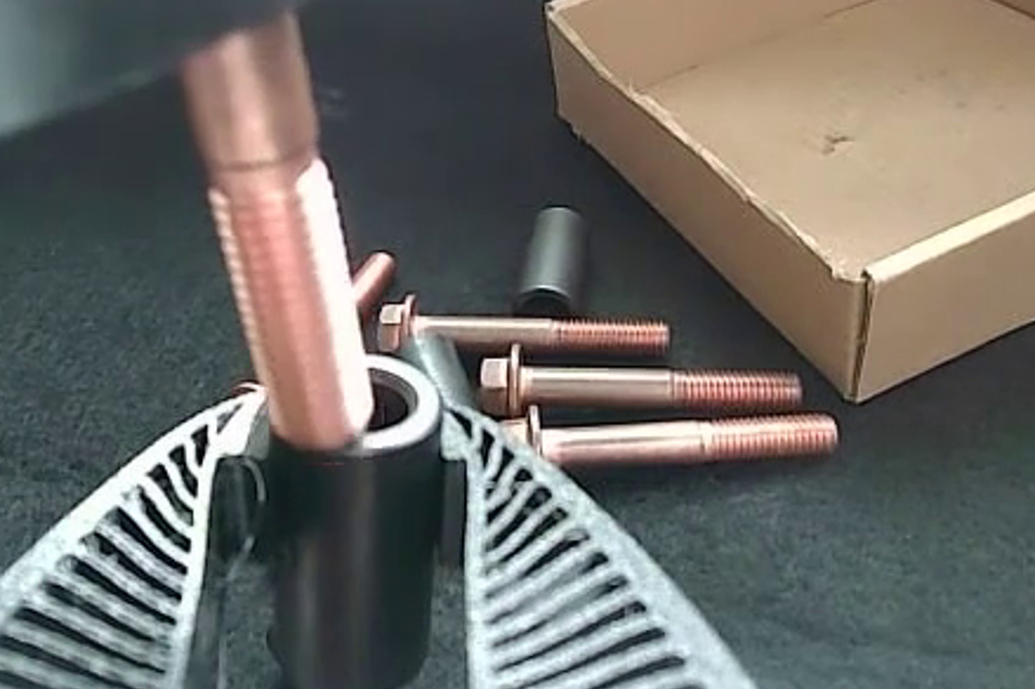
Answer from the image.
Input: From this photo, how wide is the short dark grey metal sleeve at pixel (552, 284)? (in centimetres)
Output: Approximately 1.7 centimetres.
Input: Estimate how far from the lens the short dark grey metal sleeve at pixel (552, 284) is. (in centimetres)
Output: Approximately 28.7 centimetres.
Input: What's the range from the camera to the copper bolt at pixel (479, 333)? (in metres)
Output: Approximately 0.277 metres.
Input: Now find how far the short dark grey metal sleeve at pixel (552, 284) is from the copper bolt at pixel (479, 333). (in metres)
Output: Approximately 0.026 metres.
